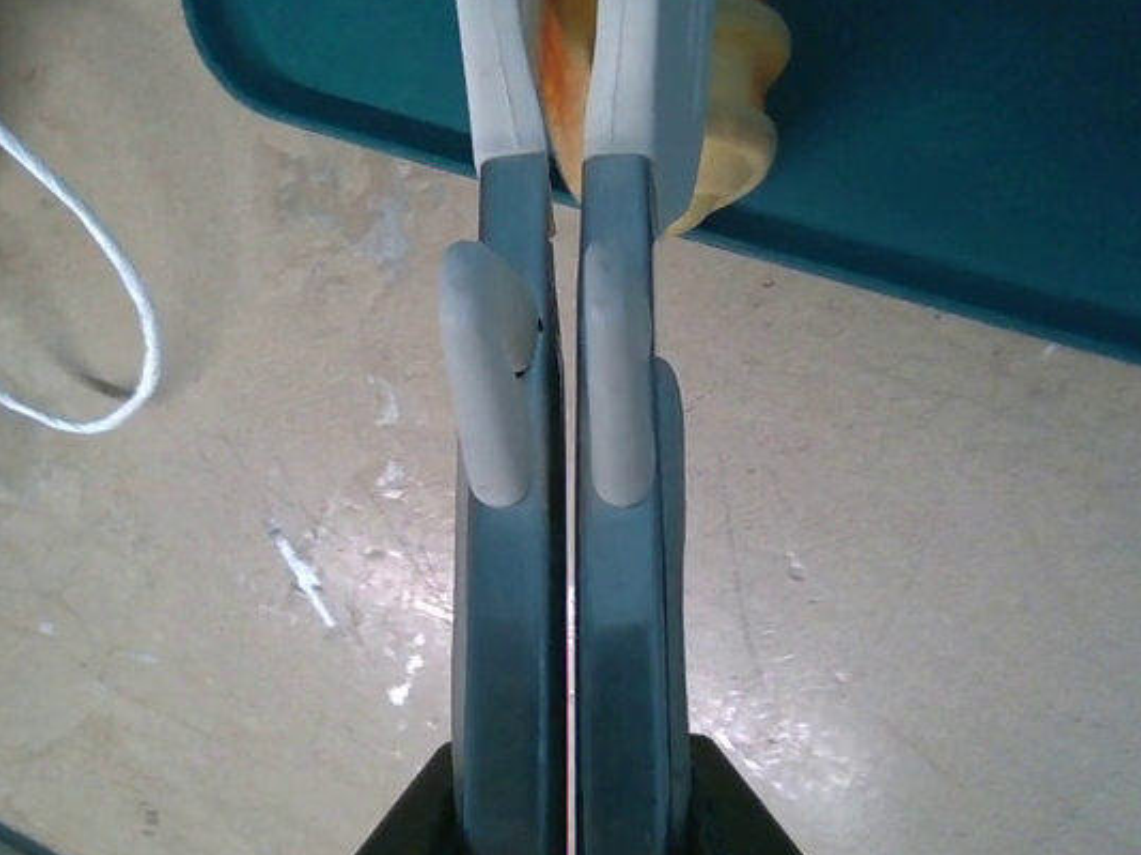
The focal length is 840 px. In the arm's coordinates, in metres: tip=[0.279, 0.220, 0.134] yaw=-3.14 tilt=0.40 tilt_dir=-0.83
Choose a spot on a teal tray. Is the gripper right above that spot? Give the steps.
Teal tray: pixel (1020, 159)
Where the gripper would land: (575, 780)
Error right in the image ≈ 0.063 m
Error up in the image ≈ 0.086 m
Image right, in the arm's axes = (cos(yaw), sin(yaw)) = (cos(-3.14), sin(-3.14)) = (-1.000, -0.002)
Image up, in the arm's axes = (-sin(yaw), cos(yaw)) = (0.002, -1.000)
Move = error right * image right + error up * image up = 0.063 * (-1.000, -0.002) + 0.086 * (0.002, -1.000) = (-0.063, -0.086) m
Goal = tip + move = (0.279, 0.220) + (-0.063, -0.086) = (0.216, 0.134) m
Length of the move = sqrt((-0.063)^2 + (-0.086)^2) = 0.107 m
Lined up (within 0.02 m)? 0.107 >= 0.02, so no
